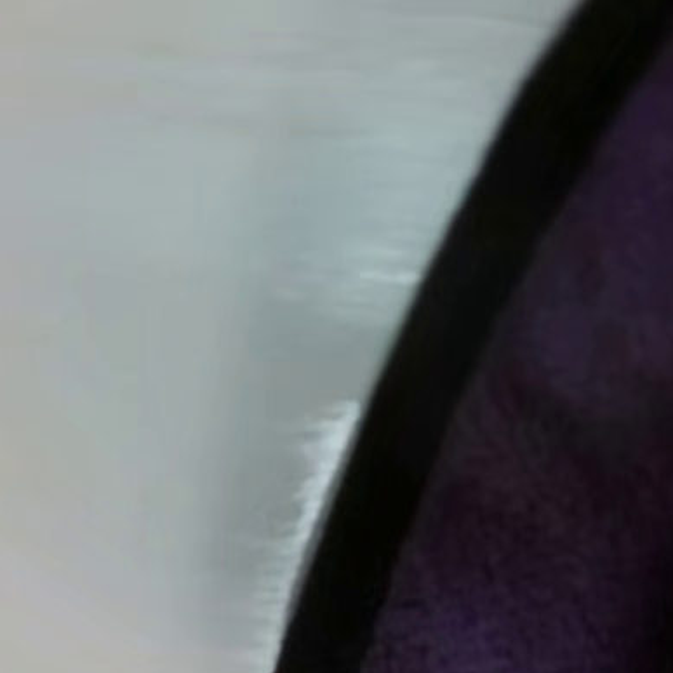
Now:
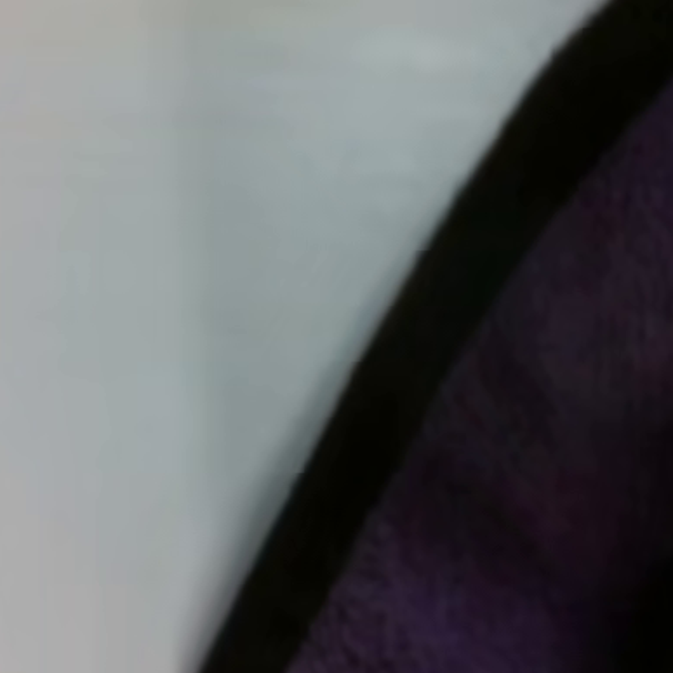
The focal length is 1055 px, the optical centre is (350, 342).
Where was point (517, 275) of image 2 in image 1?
moved
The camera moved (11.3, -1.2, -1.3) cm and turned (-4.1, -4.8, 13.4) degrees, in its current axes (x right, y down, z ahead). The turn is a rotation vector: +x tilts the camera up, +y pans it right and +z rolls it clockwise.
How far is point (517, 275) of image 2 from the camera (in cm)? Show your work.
Match in image 1: it moved, so can't triangulate
Estimated depth ≈ 11.3 cm
